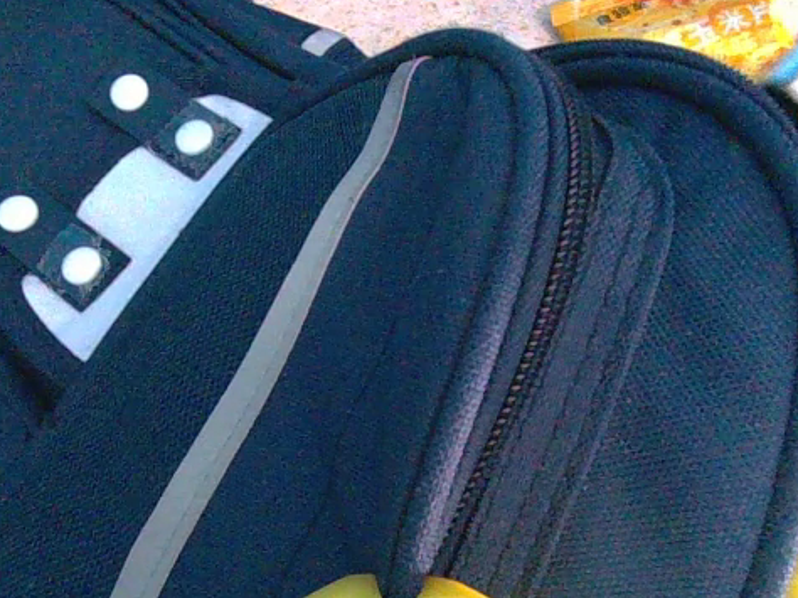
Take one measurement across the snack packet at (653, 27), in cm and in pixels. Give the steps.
Physical size ≈ 13.4 cm
Endpoints: (553, 27), (790, 27)
Size in the image = 790 - 553 = 237 px
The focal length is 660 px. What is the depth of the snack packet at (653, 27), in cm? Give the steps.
Depth = focal length * physical size / size in the image = 660 * 13.4 / 237 = 37.3 cm
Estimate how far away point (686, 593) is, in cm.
9.5
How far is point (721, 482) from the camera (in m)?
0.10
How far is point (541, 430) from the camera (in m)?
0.09
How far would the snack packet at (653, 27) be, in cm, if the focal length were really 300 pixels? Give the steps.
Depth = focal length * physical size / size in the image = 300 * 13.4 / 237 = 17.0 cm
